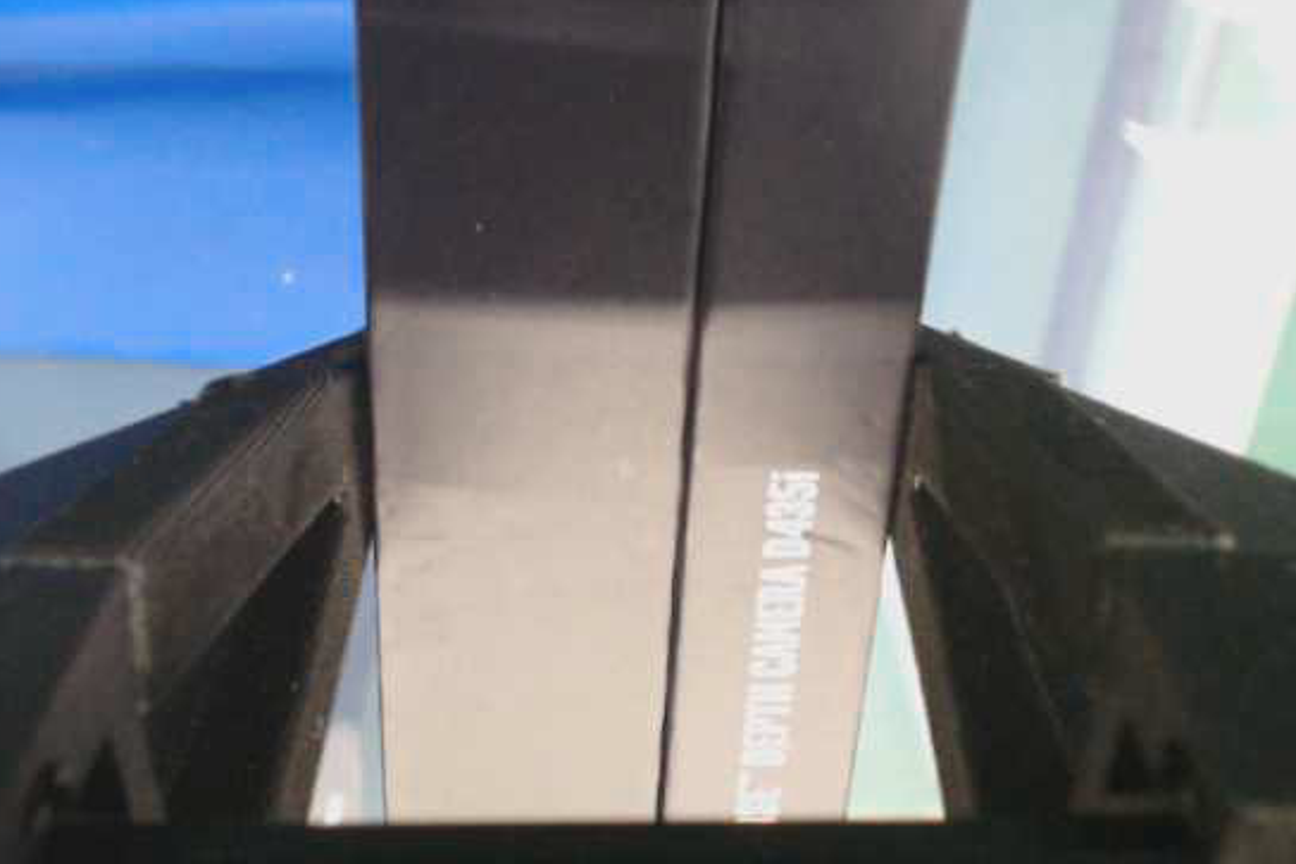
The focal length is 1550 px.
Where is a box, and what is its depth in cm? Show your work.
Position in the image: (661, 198)
Endpoints: (368, 272), (925, 272)
Apparent size = 925 - 368 = 557 px
Physical size ≈ 5.0 cm
Depth = focal length * physical size / apparent size = 1550 * 5.0 / 557 = 13.9 cm
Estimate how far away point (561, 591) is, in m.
0.157
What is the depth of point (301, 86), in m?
0.318
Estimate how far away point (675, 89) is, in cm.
13.0
